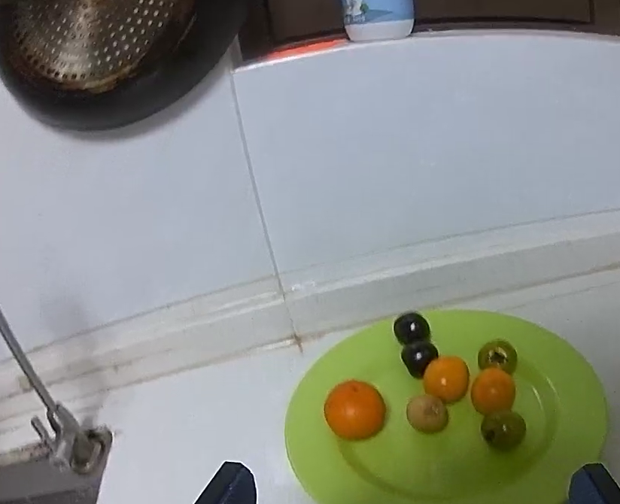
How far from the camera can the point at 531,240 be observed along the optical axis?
408mm

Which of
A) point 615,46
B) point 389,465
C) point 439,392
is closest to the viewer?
point 389,465

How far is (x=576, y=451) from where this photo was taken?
0.217 metres

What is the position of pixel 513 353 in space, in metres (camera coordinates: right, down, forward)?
(0.144, 0.071, 0.300)

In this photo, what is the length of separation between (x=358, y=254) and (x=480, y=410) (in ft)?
0.605

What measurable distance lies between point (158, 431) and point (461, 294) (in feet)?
0.983

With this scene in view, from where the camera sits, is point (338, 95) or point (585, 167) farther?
point (585, 167)

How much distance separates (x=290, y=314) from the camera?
413 mm

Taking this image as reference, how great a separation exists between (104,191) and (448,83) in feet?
0.973

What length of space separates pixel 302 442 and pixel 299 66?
274 mm

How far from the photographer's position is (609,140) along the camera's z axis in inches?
14.75

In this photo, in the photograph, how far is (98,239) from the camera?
0.384 metres

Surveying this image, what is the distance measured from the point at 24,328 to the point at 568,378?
1.627 ft

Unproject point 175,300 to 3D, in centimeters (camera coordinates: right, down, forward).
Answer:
(-12.5, 4.0, 41.4)

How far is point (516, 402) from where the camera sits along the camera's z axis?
10.97 inches

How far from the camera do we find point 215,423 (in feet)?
1.129

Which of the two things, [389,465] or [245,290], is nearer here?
[389,465]

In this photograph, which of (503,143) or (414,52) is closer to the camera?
(414,52)

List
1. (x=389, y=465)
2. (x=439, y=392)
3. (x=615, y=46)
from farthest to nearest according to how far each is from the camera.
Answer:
(x=615, y=46), (x=439, y=392), (x=389, y=465)

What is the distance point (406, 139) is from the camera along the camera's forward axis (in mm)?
371

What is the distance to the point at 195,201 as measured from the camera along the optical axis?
14.97 inches

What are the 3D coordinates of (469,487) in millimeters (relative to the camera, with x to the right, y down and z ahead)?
(89, 135, 229)
